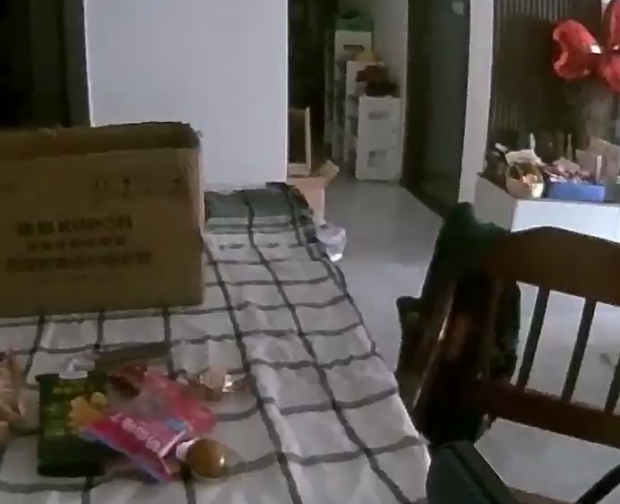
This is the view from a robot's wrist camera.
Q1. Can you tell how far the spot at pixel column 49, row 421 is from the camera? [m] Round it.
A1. 0.30 meters

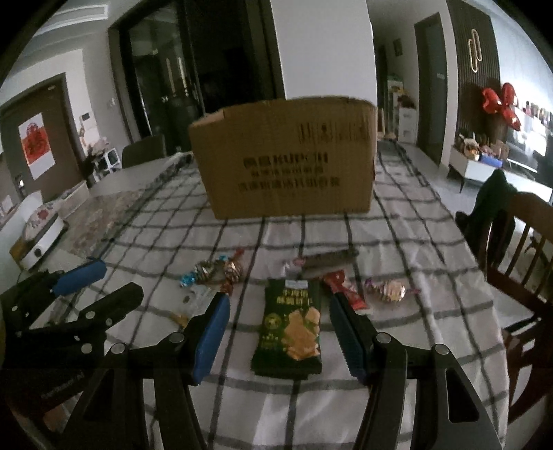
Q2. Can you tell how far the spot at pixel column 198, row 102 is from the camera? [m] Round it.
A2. 1.35 meters

